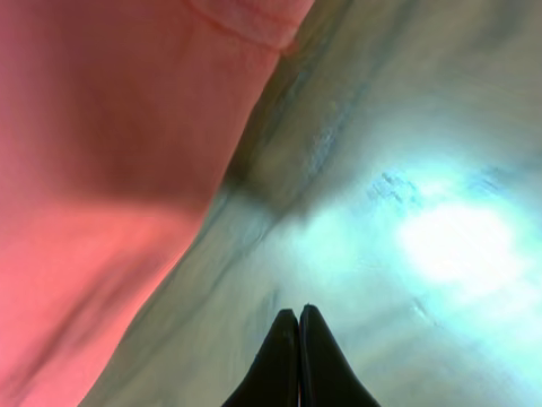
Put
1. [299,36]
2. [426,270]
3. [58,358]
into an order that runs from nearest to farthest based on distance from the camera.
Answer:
[299,36] < [426,270] < [58,358]

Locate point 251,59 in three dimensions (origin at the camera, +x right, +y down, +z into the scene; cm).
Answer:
(-0.5, -3.8, 9.7)

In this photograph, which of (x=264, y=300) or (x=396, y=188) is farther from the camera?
(x=264, y=300)

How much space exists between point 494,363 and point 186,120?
0.146 m

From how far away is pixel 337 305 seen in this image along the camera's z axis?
13.2 centimetres

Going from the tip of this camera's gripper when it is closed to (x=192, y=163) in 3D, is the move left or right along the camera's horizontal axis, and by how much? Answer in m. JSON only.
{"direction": "left", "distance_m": 0.030}

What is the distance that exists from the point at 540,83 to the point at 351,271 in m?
0.078

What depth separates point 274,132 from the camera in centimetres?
10.6

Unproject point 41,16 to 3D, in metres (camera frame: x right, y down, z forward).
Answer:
(-0.058, -0.048, 0.096)

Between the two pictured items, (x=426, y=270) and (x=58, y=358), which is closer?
(x=426, y=270)

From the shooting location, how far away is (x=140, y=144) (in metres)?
0.110

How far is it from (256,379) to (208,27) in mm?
83

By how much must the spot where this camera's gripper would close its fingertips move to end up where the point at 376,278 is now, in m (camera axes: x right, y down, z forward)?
(0.030, -0.008, 0.031)

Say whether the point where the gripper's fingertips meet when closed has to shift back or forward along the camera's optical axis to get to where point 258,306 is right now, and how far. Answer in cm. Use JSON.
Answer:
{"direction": "forward", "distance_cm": 4.0}

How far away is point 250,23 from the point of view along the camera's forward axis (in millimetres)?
94

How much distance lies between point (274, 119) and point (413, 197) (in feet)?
0.160

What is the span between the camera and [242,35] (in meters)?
0.095

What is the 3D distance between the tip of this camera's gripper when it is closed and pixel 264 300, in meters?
0.039

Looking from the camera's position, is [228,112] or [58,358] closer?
[228,112]

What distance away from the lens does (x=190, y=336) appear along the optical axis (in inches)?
5.67

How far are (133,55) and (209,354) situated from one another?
0.111 metres

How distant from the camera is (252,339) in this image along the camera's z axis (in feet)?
0.467

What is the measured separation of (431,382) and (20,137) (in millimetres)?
171

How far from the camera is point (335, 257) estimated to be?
12.3 centimetres

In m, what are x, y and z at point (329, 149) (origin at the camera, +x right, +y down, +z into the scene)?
(0.017, -0.016, 0.107)

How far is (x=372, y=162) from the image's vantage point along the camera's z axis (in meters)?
0.107

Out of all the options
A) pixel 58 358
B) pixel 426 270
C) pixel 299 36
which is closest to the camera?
pixel 299 36
